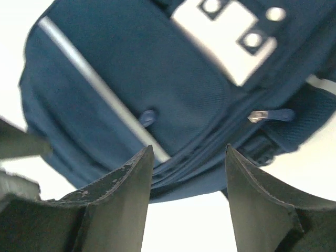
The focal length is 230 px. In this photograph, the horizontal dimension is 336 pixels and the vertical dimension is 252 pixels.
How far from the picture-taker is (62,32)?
286 millimetres

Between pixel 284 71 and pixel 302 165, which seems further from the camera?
pixel 302 165

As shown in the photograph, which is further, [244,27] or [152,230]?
[152,230]

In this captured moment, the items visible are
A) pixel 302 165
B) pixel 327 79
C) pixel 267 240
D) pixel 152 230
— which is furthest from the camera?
pixel 152 230

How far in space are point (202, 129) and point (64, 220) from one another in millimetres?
187

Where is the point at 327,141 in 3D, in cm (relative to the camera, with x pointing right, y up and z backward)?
(18.8, -1.8, -24.8)

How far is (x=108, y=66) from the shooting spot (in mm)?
262

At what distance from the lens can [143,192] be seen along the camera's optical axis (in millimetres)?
119

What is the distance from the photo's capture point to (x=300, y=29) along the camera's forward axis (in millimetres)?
218

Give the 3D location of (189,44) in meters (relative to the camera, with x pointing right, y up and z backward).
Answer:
(0.023, 0.087, -0.241)

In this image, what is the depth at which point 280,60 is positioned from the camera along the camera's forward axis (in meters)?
0.223

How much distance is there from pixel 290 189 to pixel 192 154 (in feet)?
0.503

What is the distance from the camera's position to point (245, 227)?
0.093 meters

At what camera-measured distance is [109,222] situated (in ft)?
0.232

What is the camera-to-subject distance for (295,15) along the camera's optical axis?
0.716 ft

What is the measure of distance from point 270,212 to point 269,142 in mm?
184

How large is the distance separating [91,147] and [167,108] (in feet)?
0.304
